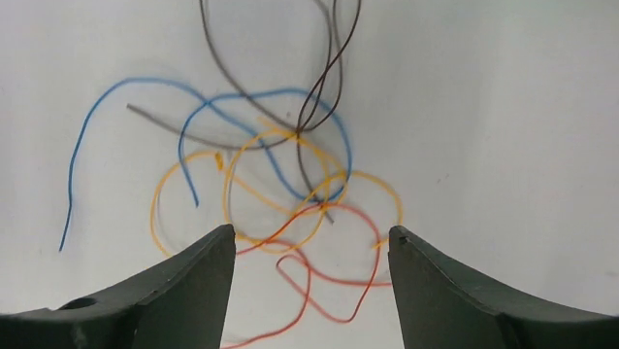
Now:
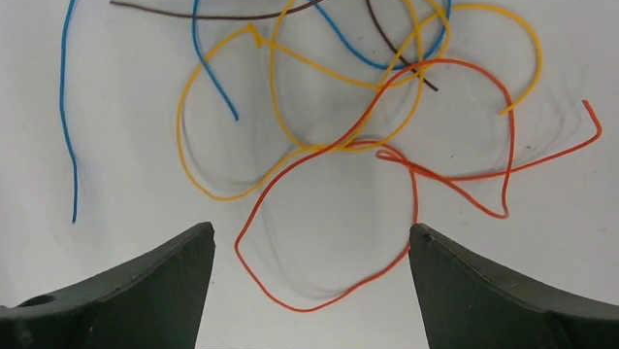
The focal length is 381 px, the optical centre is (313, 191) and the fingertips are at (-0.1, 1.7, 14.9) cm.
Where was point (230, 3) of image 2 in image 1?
[209, 131]
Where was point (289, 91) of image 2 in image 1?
[236, 198]
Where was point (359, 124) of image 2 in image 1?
[280, 231]
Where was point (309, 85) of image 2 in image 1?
[251, 198]
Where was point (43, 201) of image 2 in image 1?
[39, 225]
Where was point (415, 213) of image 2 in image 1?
[306, 296]
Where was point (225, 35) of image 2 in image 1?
[201, 150]
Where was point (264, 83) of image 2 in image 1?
[220, 188]
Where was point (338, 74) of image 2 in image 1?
[271, 196]
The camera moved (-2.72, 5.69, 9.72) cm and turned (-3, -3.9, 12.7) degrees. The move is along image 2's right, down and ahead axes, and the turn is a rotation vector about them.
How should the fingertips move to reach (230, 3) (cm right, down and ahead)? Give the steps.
In image 1: (209, 131)
Lens distortion: small
Corrected for the turn = (209, 131) rotated by (3, 3.9, -12.7) degrees = (223, 133)
Parallax in y = 133 - 3 = 130 px
Pixels from centre = 133 - 191 = -58 px
Depth = (focal length × move down - pixels from centre × move ahead) / parallax = (381 × 5.69 - (-58) × 9.72) / 130 = (2167.89 - (-563.76)) / 130 = 2731.65 / 130 = 21.0 cm
Right of the camera = (x - centre x) × depth / focal length = (230 - 313) × 21.0 / 381 = -4.6 cm
Down from the camera = (y - centre y) × depth / focal length = (3 - 191) × 21.0 / 381 = -10.4 cm
From the fingertips = (right, down, depth) - fingertips = (-4.6, -10.4, 21.0) - (-0.1, 1.7, 14.9) = (-4.5, -12.1, 6.1) cm
Would closing now pinch that exact spot? no
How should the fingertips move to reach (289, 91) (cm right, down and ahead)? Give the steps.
In image 1: (236, 198)
Lens distortion: small
Corrected for the turn = (236, 198) rotated by (3, 3.9, -12.7) degrees = (264, 192)
Parallax in y = 192 - 91 = 101 px
Pixels from centre = 192 - 191 = 1 px
Depth = (focal length × move down - pixels from centre × move ahead) / parallax = (381 × 5.69 - 1 × 9.72) / 101 = (2167.89 - 9.72) / 101 = 2158.17 / 101 = 21.4 cm
Right of the camera = (x - centre x) × depth / focal length = (289 - 313) × 21.4 / 381 = -1.3 cm
Down from the camera = (y - centre y) × depth / focal length = (91 - 191) × 21.4 / 381 = -5.6 cm
From the fingertips = (right, down, depth) - fingertips = (-1.3, -5.6, 21.4) - (-0.1, 1.7, 14.9) = (-1.2, -7.3, 6.5) cm
Would closing now pinch that exact spot? no
